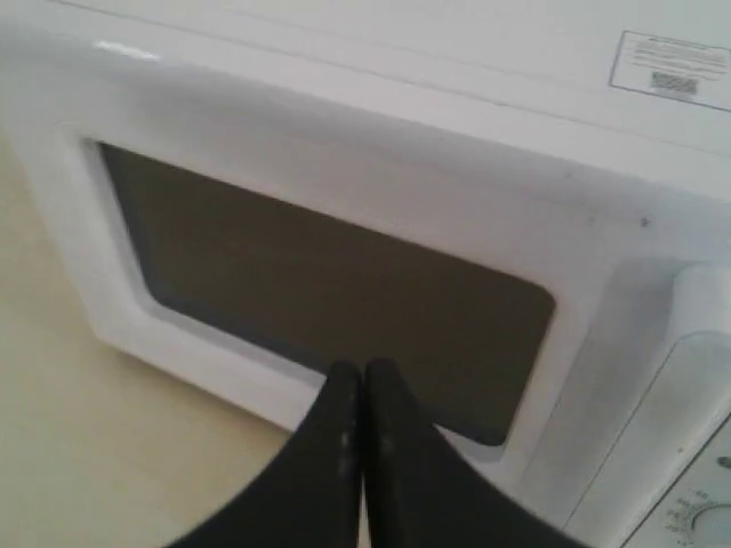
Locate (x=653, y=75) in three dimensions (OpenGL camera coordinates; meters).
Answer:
(0.116, 0.069, -0.226)

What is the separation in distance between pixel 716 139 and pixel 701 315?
0.068 metres

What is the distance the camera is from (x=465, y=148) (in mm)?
185

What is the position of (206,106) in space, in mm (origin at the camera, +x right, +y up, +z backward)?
(-61, 55, -219)

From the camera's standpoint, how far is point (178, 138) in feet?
0.785

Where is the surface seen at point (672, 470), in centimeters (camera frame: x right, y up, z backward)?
(10.0, -7.2, -18.3)

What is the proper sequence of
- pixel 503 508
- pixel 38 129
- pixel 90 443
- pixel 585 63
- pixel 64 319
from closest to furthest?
pixel 503 508, pixel 585 63, pixel 38 129, pixel 90 443, pixel 64 319

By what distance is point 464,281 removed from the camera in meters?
0.225

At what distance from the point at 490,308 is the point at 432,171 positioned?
2.66 inches

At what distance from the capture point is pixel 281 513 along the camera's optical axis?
0.215ft

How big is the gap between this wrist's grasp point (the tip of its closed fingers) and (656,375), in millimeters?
95

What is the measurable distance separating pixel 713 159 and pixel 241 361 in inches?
10.84

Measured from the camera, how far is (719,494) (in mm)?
231

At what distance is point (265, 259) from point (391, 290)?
2.82 inches

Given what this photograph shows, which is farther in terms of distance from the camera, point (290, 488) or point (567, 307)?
point (567, 307)

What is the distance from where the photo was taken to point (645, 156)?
177 mm

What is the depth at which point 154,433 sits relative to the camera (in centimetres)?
38.9

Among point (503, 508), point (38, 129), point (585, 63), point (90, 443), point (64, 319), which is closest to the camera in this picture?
point (503, 508)

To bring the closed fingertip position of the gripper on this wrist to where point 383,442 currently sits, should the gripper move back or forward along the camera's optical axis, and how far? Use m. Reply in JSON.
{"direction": "back", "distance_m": 0.034}

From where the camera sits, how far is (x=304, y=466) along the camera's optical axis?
0.077 meters

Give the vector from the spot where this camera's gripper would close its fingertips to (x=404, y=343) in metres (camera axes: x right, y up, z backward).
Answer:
(0.021, -0.014, -0.153)

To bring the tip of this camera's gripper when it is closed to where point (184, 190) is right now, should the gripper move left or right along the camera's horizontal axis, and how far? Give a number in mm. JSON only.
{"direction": "left", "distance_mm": 88}

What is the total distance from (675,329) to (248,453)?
30.2cm

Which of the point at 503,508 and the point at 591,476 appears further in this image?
the point at 591,476

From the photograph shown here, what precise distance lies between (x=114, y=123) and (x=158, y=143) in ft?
0.074

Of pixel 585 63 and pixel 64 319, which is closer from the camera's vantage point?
pixel 585 63

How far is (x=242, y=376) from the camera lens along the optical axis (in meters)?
0.362
